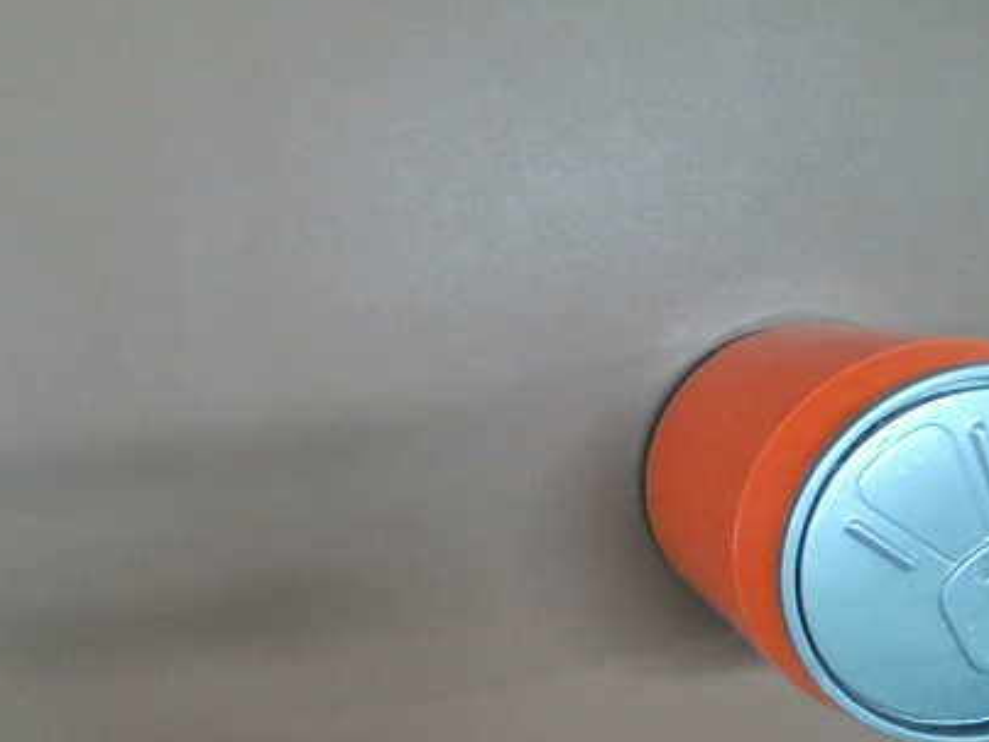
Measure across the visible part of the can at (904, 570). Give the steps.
Real span ≈ 16.8 cm
Edge pixels: (887, 731), (929, 339)
Span in the image = √((929 − 887)² + (731 − 339)²) = 394 px
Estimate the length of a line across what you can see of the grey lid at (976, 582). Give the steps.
Real span ≈ 16.1 cm
Edge pixels: (976, 368), (976, 740)
Span in the image = 740 − 368 = 372 px
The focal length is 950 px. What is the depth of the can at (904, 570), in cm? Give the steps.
Depth = focal length × real span / span in the image = 950 × 16.8 / 394 = 40.5 cm
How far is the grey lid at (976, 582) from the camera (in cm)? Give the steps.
Depth = focal length × real span / span in the image = 950 × 16.1 / 372 = 41.1 cm
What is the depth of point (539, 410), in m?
0.580
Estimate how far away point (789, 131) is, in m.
0.540
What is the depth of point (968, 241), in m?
0.551
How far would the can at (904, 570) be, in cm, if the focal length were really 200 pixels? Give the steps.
Depth = focal length × real span / span in the image = 200 × 16.8 / 394 = 8.5 cm
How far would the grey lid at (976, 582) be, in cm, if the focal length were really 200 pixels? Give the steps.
Depth = focal length × real span / span in the image = 200 × 16.1 / 372 = 8.7 cm
